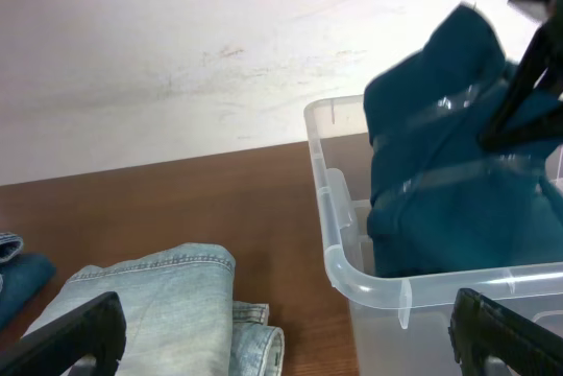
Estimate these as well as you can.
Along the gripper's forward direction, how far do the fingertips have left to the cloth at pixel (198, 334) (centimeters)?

10.1 centimeters

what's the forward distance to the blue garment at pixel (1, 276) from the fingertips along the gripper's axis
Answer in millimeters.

165 millimeters

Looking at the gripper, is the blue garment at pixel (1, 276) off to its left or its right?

left

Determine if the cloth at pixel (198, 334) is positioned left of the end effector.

yep

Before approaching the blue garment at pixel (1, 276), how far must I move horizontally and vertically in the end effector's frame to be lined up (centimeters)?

left by 26.1 centimeters and down by 13.1 centimeters

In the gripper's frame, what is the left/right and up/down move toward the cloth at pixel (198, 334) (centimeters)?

left by 6.6 centimeters and down by 12.9 centimeters

